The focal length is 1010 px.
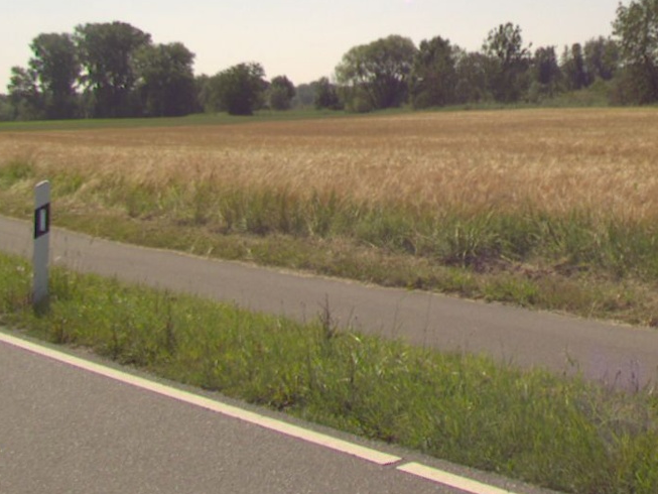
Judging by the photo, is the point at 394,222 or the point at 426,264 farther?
the point at 394,222

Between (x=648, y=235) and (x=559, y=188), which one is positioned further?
(x=559, y=188)

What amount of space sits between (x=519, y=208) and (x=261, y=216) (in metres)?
4.08

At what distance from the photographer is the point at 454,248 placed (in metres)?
11.2

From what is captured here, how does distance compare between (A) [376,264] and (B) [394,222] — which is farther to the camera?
(B) [394,222]

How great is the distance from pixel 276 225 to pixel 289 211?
14.4 inches

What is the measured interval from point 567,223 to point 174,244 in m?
5.81

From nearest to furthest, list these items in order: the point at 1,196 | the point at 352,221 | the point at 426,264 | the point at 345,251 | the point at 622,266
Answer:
the point at 622,266 → the point at 426,264 → the point at 345,251 → the point at 352,221 → the point at 1,196

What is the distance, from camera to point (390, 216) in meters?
12.5

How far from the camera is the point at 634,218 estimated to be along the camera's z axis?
33.8 ft

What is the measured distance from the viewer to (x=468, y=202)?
13.2m

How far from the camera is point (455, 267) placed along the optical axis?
1091 centimetres

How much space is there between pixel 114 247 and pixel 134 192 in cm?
255

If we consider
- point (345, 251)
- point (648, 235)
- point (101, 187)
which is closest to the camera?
point (648, 235)

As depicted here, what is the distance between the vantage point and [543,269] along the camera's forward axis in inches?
408

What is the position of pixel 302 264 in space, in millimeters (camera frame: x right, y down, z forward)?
(-284, 191, 12023)

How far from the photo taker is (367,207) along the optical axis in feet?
44.9

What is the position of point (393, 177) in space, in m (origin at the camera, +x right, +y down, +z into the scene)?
(1.11, -1.14, 17.06)

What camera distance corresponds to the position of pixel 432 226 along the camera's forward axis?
41.7 feet

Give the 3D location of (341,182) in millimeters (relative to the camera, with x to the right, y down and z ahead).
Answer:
(212, -1011, 16368)

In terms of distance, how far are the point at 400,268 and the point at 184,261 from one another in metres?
3.49

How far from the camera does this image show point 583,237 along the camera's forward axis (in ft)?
34.4

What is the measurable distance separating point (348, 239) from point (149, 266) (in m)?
2.47
